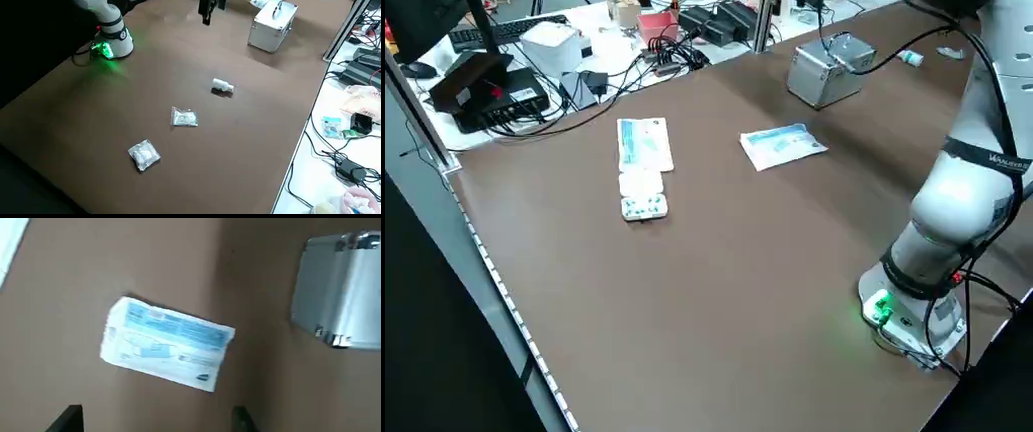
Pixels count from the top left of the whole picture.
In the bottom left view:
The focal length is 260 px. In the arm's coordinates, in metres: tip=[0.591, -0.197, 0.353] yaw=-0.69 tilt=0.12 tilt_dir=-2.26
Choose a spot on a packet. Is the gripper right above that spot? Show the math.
Packet: at (167, 342)
Where the gripper would land: (171, 310)
Error right in the picture ≈ -0.007 m
Error up in the picture ≈ -0.064 m
Picture right, in the arm's axes = (cos(yaw), sin(yaw)) = (cos(-0.69), sin(-0.69)) = (0.771, -0.637)
Picture up, in the arm's axes = (-sin(yaw), cos(yaw)) = (0.637, 0.771)
Move = error right × picture right + error up × picture up = -0.007 × (0.771, -0.637) + (-0.064) × (0.637, 0.771) = (-0.046, -0.045) m
New position = tip + move = (0.591, -0.197) + (-0.046, -0.045) = (0.545, -0.242) m
Distance to move = √((-0.046)² + (-0.045)²) = 0.064 m
Lined up (within 0.02 m)? 0.064 ≥ 0.02, so no
